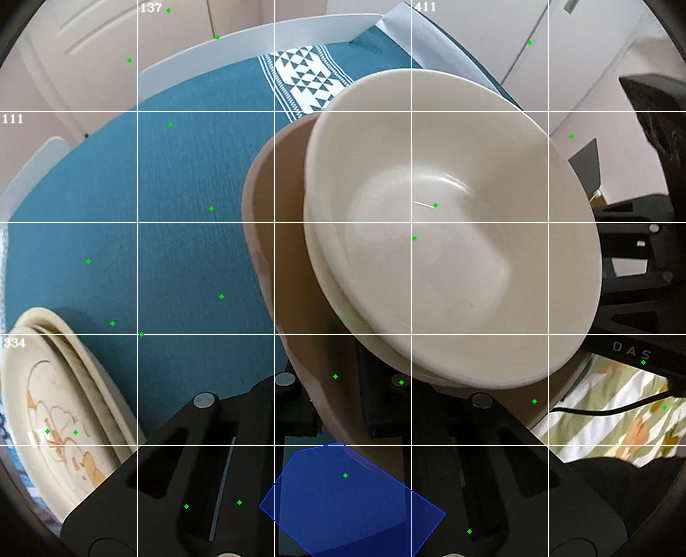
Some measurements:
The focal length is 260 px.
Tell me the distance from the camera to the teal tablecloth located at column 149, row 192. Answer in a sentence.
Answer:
I'd say 0.137 m.
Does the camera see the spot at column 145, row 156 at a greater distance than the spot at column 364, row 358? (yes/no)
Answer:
Yes.
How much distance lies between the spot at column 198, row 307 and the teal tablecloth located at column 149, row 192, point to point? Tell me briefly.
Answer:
0.093 m
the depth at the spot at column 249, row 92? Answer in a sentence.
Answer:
That's 0.170 m.
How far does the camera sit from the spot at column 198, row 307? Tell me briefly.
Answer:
0.121 m, roughly.
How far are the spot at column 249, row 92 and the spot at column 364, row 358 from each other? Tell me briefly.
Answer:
About 0.216 m apart.
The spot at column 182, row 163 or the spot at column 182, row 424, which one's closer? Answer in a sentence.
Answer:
That's the spot at column 182, row 424.
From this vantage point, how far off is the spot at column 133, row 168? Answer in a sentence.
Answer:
It's about 0.141 m away.
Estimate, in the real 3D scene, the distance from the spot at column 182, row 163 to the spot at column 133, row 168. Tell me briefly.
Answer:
Estimated: 0.050 m.
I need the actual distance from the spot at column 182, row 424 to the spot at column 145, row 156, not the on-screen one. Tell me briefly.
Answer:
Close to 0.192 m.
